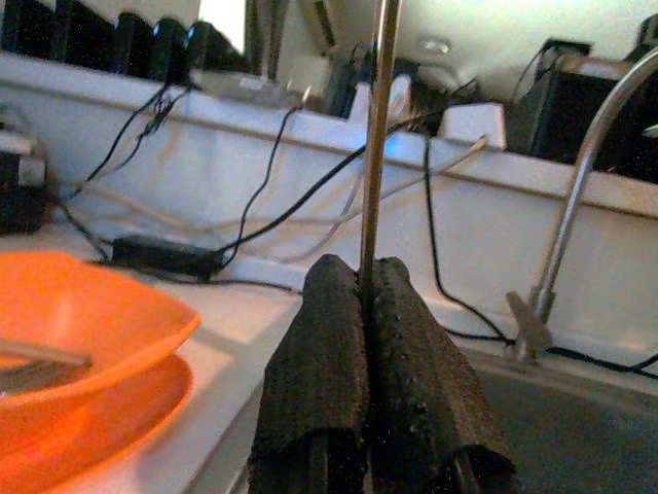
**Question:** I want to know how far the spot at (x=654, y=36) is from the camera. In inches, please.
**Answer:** 23.8

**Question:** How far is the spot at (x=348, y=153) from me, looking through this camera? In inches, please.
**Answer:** 20.6

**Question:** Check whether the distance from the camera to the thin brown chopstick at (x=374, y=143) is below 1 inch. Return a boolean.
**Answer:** False

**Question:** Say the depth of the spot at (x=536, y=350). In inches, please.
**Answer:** 18.6

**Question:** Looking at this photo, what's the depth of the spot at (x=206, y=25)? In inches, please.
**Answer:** 22.7

